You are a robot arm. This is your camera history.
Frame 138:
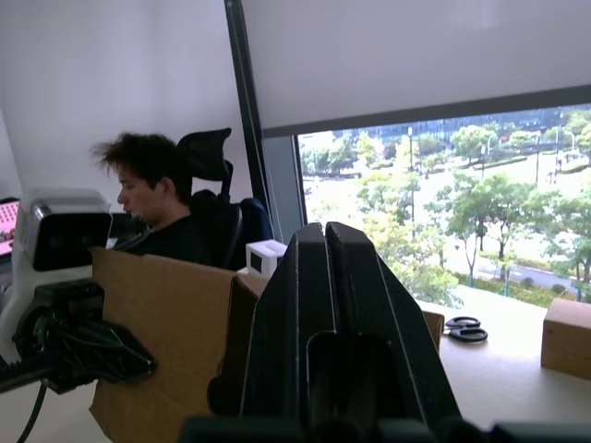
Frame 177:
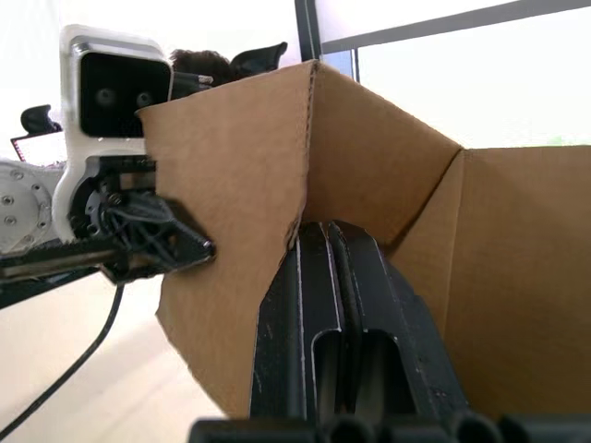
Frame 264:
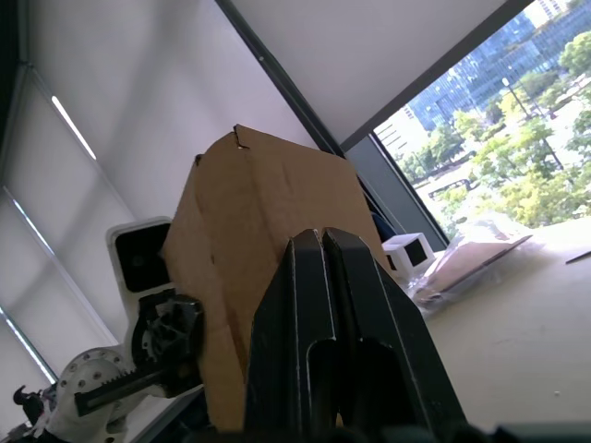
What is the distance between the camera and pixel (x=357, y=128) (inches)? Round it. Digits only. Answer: 32
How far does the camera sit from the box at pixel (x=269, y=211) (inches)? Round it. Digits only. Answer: 4
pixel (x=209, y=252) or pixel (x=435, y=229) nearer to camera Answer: pixel (x=209, y=252)
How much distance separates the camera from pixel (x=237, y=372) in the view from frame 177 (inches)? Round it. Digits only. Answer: 4
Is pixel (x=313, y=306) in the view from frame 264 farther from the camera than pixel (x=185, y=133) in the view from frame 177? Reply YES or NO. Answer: NO
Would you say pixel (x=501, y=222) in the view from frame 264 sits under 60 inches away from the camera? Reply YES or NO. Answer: YES
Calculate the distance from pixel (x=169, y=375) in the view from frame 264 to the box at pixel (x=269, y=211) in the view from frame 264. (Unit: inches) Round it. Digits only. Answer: 5
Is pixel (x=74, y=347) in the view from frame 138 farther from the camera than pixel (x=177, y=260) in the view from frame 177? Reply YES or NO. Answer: YES
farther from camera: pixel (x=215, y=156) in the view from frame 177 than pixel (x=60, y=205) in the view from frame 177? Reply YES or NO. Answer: NO
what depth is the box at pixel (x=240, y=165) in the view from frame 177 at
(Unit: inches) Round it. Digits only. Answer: 4
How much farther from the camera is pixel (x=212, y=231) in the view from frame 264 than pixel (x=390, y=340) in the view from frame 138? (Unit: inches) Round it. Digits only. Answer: 2
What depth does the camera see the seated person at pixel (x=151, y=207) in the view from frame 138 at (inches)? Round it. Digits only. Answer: 35
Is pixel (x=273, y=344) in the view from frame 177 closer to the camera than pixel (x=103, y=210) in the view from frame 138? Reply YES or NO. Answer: YES
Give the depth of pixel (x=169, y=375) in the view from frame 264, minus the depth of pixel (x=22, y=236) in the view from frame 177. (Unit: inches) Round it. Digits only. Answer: -1
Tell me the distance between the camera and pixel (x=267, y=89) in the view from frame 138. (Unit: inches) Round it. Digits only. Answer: 33
